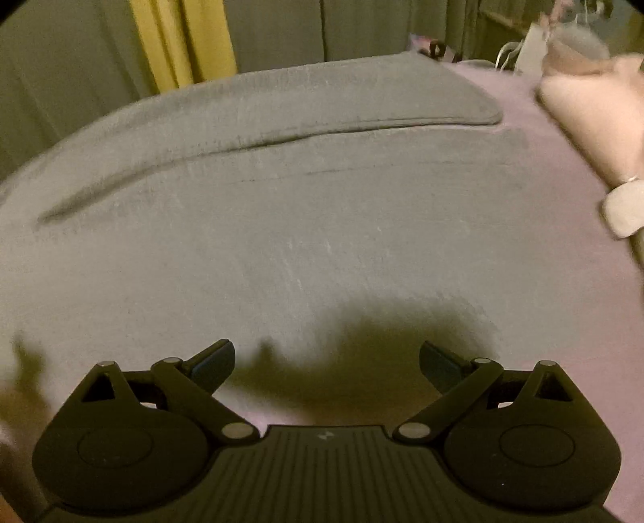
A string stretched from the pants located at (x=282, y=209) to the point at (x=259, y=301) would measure 0.090 meters.
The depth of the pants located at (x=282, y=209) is 0.270 meters.
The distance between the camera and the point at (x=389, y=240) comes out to 0.252 meters.
